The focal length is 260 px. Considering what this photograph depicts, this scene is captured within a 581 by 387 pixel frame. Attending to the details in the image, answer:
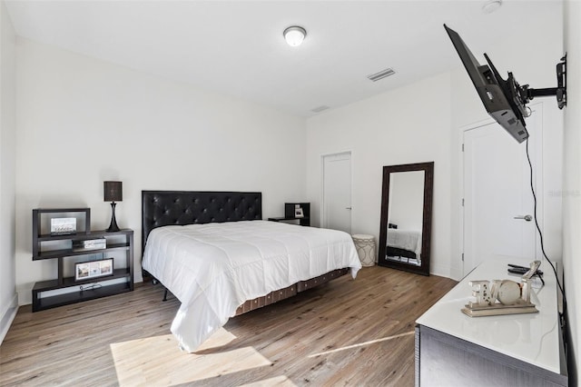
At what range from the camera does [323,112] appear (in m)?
5.32

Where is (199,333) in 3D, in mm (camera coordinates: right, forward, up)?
(-658, 1853, -1011)

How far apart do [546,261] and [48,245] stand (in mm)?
4724

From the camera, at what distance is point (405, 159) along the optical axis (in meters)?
4.08

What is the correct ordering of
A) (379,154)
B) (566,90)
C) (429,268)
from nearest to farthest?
(566,90)
(429,268)
(379,154)

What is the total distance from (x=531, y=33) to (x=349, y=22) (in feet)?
6.14

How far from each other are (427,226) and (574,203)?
321 centimetres

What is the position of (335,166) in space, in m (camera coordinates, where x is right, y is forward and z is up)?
(0.92, 5.26, 0.55)

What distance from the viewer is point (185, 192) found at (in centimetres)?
384

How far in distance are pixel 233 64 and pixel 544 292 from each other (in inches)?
143

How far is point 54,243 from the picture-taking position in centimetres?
288

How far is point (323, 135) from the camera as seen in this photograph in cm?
537

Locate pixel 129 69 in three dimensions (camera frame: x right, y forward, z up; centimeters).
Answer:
(-215, 343, 165)

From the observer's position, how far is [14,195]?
2682 mm

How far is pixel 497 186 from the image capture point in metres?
2.97

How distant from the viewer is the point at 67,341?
2.06 metres

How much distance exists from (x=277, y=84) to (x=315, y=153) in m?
1.90

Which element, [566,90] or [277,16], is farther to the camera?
[277,16]

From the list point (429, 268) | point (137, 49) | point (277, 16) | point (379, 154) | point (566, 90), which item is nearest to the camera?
point (566, 90)

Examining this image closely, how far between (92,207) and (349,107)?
434 centimetres

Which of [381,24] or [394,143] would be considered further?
[394,143]

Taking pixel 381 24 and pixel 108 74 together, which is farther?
pixel 108 74

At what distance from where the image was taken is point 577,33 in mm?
663
